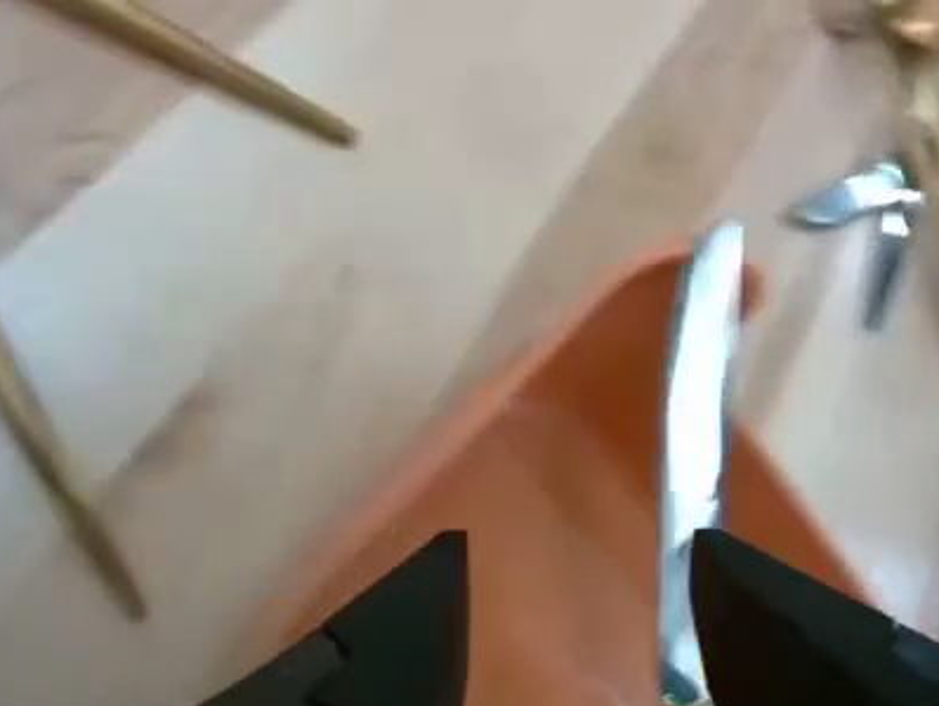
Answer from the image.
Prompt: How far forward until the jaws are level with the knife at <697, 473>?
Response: ~0.008 m

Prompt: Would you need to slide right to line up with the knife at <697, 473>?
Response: yes

